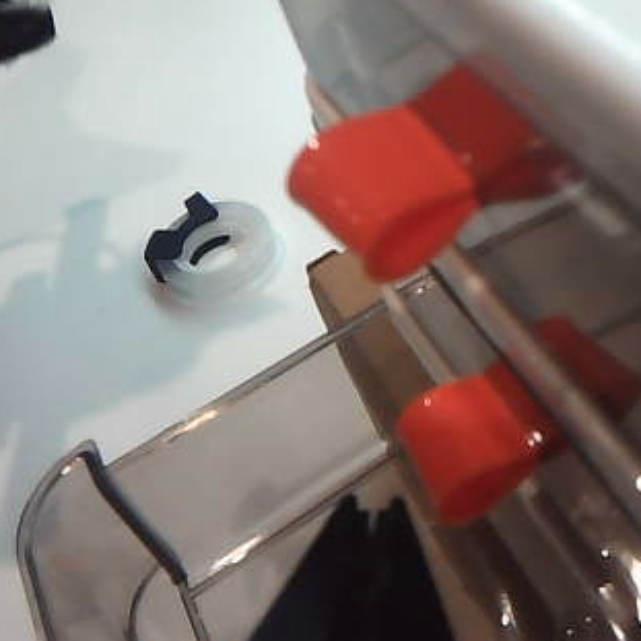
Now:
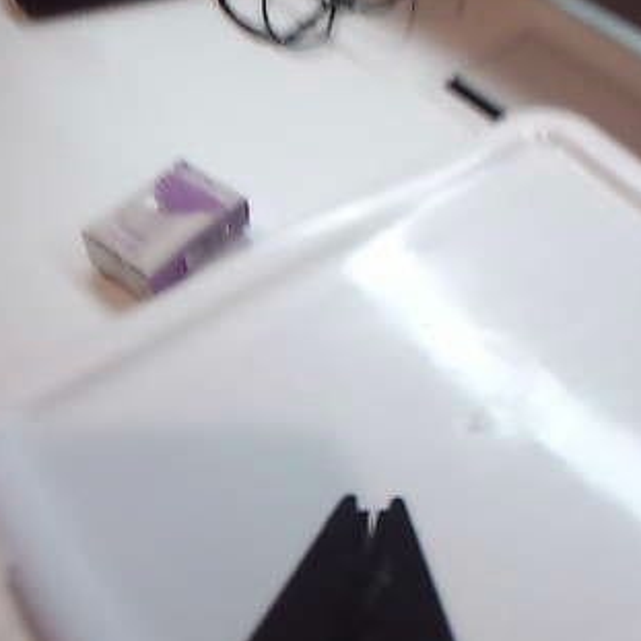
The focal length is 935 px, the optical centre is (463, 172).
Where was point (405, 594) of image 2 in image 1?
on the gripper
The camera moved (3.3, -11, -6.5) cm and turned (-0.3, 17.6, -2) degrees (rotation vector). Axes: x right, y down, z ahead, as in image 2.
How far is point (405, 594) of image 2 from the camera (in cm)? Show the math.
Same point in image 1: it moves with the camera, so can't triangulate
Depth by eye ~ 8.3 cm
